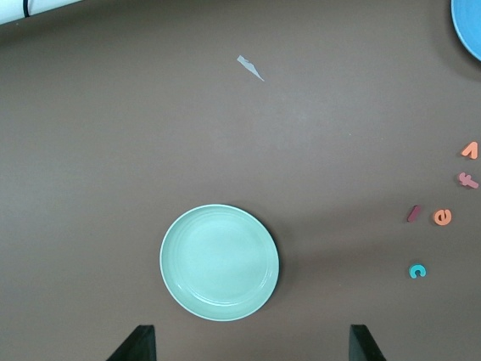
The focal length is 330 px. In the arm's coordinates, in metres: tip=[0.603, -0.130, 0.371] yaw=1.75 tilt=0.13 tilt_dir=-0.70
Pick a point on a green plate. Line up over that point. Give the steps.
Green plate: at (219, 262)
Where the gripper would land: (291, 206)
Error right in the image ≈ -0.122 m
Error up in the image ≈ -0.094 m
Image right, in the arm's axes = (cos(yaw), sin(yaw)) = (cos(1.75), sin(1.75)) = (-0.178, 0.984)
Image up, in the arm's axes = (-sin(yaw), cos(yaw)) = (-0.984, -0.178)
Move = error right * image right + error up * image up = -0.122 * (-0.178, 0.984) + (-0.094) * (-0.984, -0.178) = (0.114, -0.103) m
Target = tip + move = (0.603, -0.130) + (0.114, -0.103) = (0.717, -0.233) m
Length of the move = sqrt(0.114^2 + (-0.103)^2) = 0.154 m
Lined up to begin with (within 0.02 m)? 0.154 >= 0.02, so no
